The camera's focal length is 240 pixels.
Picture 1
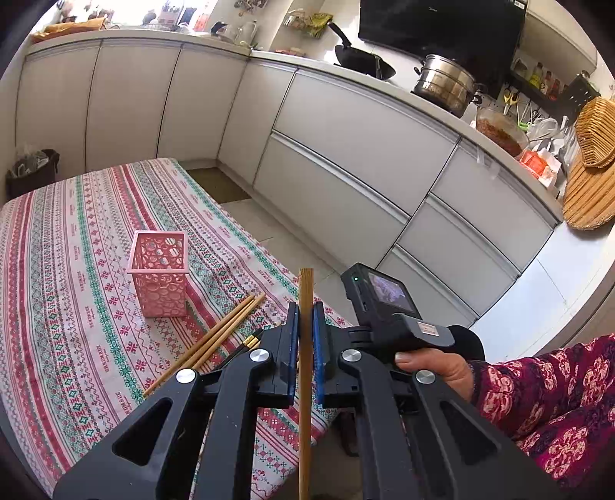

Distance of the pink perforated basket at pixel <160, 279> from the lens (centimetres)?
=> Around 23.9 cm.
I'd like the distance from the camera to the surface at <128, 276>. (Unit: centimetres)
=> The depth is 30.1 cm.
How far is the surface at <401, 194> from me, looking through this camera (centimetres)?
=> Maybe 73.3 cm.
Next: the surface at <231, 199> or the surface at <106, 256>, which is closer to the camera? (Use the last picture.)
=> The surface at <106, 256>, by the look of it.
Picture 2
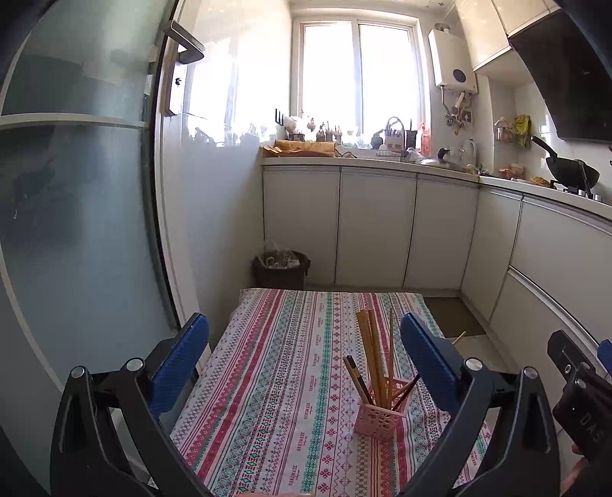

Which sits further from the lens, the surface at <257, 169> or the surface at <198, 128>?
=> The surface at <257, 169> lies farther out.
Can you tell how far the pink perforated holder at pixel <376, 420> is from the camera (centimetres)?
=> I'd estimate 28.8 cm.
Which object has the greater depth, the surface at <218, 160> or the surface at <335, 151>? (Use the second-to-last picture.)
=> I think the surface at <218, 160>.
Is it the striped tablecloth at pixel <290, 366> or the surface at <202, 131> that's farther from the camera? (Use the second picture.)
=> The surface at <202, 131> is the more distant one.
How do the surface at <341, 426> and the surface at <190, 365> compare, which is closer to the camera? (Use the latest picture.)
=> The surface at <190, 365>, by the look of it.
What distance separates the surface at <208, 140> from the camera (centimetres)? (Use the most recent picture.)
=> That's 62.6 cm.
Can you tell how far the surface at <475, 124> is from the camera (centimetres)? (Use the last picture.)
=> Looks like 125.9 cm.
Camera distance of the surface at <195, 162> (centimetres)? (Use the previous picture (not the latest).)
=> It's 120.8 cm away.
